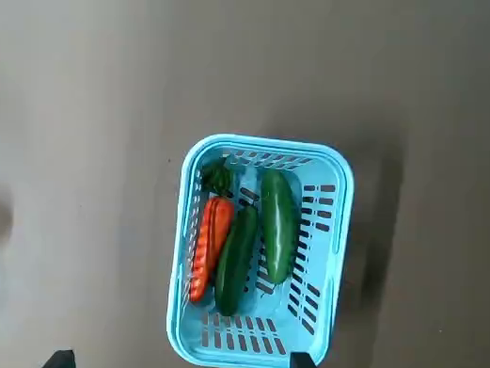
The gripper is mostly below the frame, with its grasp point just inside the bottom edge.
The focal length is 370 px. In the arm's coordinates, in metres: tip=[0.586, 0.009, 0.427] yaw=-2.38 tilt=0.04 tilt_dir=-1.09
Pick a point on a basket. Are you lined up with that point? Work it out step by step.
Basket: at (260, 249)
Spot straight below the gripper: (197, 243)
Offset right in the picture ≈ 0.099 m
Offset up in the picture ≈ -0.016 m
Picture right, in the arm's axes = (cos(yaw), sin(yaw)) = (cos(-2.38), sin(-2.38)) = (-0.724, -0.690)
Picture up, in the arm's axes = (-sin(yaw), cos(yaw)) = (0.690, -0.724)
Move = offset right * picture right + offset up * picture up = 0.099 * (-0.724, -0.690) + (-0.016) * (0.690, -0.724) = (-0.083, -0.057) m
Goal = tip + move = (0.586, 0.009) + (-0.083, -0.057) = (0.503, -0.048) m
Distance to move = sqrt((-0.083)^2 + (-0.057)^2) = 0.101 m
Lined up (within 0.02 m)? 0.101 >= 0.02, so no
